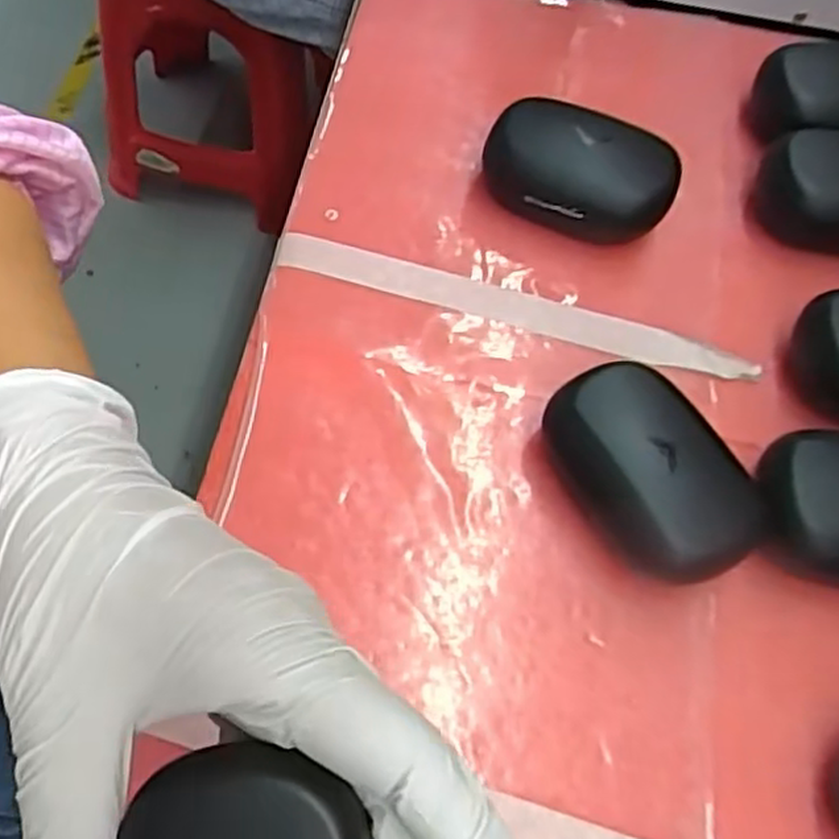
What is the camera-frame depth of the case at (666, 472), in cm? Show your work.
Edges: (576, 377), (728, 569)
Physical size across the view: about 9.2 cm
Apparent size = sqrt((728 - 576)^2 + (569 - 377)^2) = 245 px
Focal length: about 810 px
Distance = focal length * physical size / apparent size = 810 * 9.2 / 245 = 30.4 cm
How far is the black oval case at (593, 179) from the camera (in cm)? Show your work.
Edges: (487, 137), (673, 203)
Physical size across the view: about 9.2 cm
Apparent size = sqrt((673 - 487)^2 + (203 - 137)^2) = 197 px
Distance = focal length * physical size / apparent size = 810 * 9.2 / 197 = 37.8 cm
